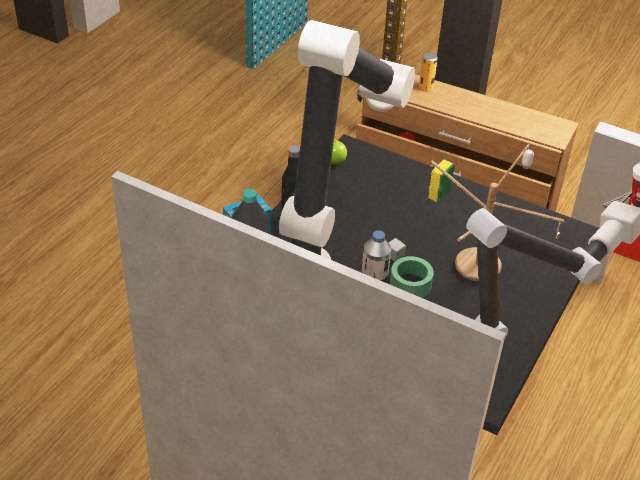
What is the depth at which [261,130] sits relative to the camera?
437.9cm

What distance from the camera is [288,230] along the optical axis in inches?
93.28

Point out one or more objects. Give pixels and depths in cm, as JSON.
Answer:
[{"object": "block", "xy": [397, 249], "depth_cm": 251.9}, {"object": "sponge", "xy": [441, 182], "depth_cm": 245.5}]

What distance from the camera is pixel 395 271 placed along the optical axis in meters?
2.44

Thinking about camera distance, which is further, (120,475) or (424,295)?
(120,475)

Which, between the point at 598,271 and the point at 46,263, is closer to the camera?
the point at 598,271

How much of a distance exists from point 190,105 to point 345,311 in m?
2.84

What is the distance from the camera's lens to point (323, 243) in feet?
7.84

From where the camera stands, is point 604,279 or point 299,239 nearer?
point 299,239

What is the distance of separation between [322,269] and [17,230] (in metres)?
2.36

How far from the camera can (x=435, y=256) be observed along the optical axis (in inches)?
100.76

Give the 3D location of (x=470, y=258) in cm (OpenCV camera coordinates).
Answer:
(38.1, 4.7, 253.8)

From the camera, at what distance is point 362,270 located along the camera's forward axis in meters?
2.48

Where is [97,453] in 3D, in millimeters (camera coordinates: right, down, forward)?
(-691, 663, 3112)

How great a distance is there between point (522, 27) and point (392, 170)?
2601 mm

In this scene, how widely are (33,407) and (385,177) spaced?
138.9 centimetres

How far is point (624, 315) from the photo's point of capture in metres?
3.64

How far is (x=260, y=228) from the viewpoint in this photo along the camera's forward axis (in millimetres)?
2259
